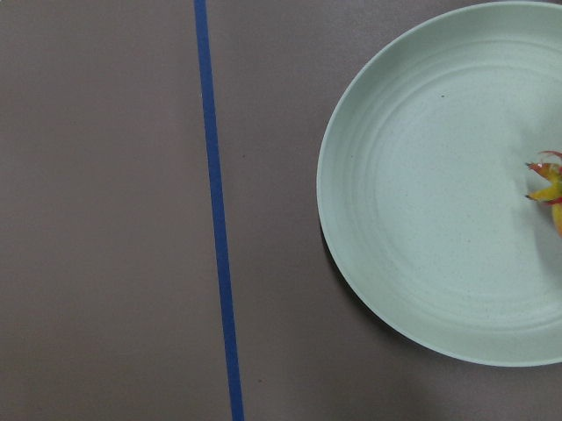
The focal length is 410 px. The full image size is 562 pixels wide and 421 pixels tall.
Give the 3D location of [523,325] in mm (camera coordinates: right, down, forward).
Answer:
(159, 77, 265)

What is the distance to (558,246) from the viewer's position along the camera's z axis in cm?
26.8

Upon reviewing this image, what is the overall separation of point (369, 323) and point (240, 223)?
0.124 metres

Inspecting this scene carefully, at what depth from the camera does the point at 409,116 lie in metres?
0.287

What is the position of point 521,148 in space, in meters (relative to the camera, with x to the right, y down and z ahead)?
(0.163, -0.041, 0.274)

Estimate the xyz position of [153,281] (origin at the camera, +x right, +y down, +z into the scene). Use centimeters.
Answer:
(-10.6, 6.0, 33.5)

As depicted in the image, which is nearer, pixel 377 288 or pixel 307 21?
pixel 377 288

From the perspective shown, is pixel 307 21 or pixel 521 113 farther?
pixel 307 21

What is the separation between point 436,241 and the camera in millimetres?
284

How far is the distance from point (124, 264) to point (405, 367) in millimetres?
237

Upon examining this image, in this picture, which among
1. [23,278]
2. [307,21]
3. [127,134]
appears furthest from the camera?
[23,278]

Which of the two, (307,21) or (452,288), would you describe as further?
(307,21)

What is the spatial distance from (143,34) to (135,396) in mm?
302

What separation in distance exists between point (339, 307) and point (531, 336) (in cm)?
12.6

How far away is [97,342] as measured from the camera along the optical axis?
13.61 inches

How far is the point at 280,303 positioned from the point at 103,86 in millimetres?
235

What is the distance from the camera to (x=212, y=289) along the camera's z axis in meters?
0.324

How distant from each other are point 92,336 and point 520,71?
388 mm

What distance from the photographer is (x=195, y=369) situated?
32.7 centimetres

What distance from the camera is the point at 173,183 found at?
33.1 cm

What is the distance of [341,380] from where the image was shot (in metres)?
0.303

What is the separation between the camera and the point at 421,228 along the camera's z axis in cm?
28.6

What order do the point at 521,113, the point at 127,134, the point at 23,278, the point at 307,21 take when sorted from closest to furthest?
the point at 521,113
the point at 307,21
the point at 127,134
the point at 23,278
